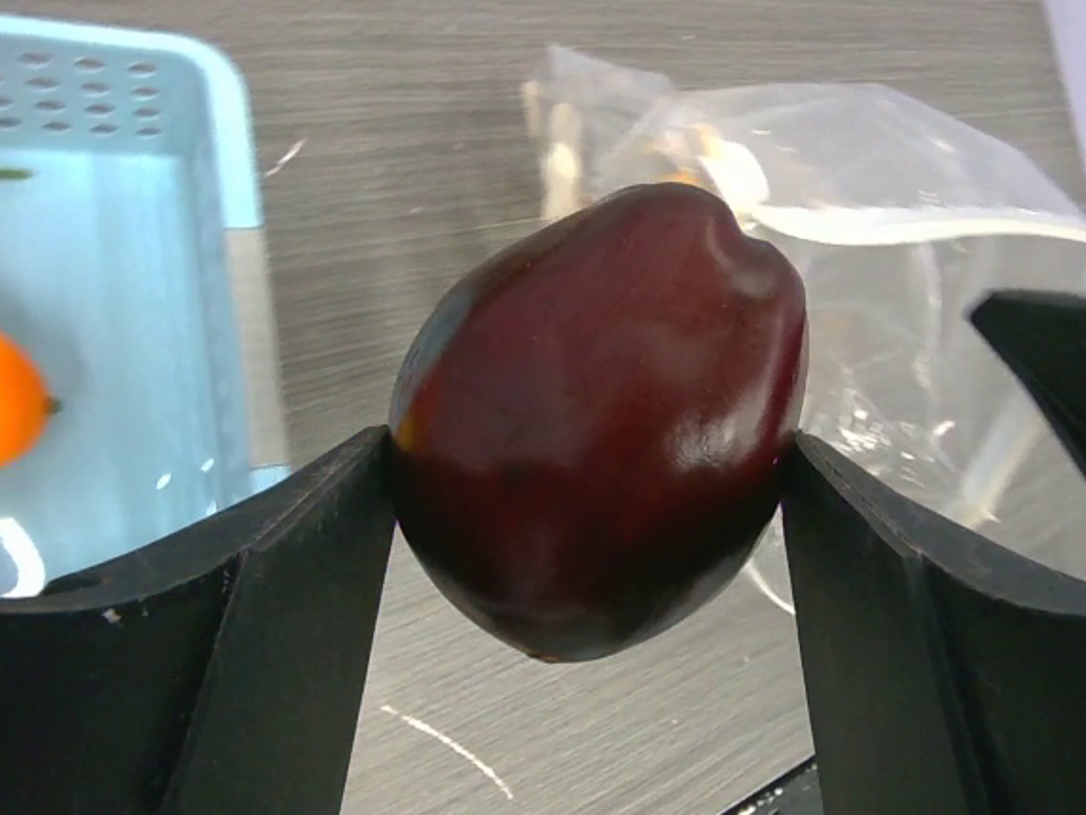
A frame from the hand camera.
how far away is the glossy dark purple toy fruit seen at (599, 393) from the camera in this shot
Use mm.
113 mm
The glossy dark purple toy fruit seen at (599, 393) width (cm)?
8.1 cm
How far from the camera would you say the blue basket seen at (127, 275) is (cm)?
29.6 cm
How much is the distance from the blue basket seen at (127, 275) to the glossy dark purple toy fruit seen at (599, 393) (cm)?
26.6 cm
